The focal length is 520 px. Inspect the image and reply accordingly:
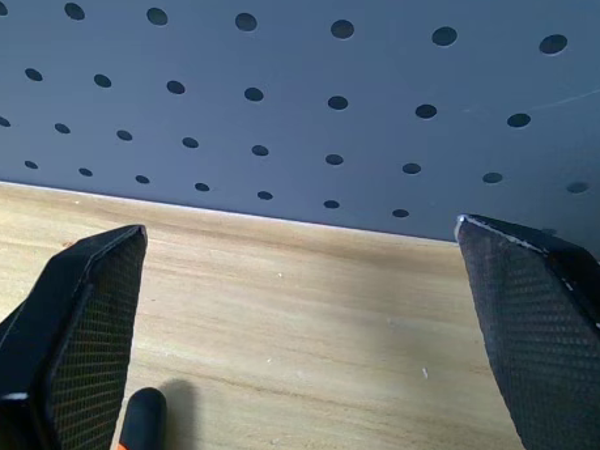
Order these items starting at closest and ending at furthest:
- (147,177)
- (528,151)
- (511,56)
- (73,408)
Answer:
(73,408) < (511,56) < (528,151) < (147,177)

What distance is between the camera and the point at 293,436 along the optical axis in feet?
0.536

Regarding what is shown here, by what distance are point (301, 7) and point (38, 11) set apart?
0.081 meters

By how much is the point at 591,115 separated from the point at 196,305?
0.140 m

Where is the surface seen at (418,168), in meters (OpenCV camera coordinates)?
(0.042, -0.021, 0.189)

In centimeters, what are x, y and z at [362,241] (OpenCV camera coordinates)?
(2.3, 0.6, 19.8)

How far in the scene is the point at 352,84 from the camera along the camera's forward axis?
0.157m

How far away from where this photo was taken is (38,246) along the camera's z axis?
0.198 m

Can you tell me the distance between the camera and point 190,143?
0.196 meters

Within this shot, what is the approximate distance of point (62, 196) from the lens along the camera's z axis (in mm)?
209

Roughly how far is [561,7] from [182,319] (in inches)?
5.84

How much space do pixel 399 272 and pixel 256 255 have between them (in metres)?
0.053

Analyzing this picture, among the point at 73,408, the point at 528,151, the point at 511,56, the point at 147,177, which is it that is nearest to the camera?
the point at 73,408

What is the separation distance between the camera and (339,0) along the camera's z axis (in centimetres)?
13.2

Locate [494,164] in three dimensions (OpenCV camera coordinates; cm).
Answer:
(6.5, -2.1, 17.8)

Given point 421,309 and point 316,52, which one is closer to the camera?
point 316,52

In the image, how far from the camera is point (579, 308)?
2.76 inches

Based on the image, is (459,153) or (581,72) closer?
(581,72)

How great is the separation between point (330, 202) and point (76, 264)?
0.150m

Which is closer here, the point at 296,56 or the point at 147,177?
the point at 296,56

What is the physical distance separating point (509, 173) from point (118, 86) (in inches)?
5.41

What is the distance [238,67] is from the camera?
15.7 centimetres

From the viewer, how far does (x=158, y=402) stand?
162 millimetres
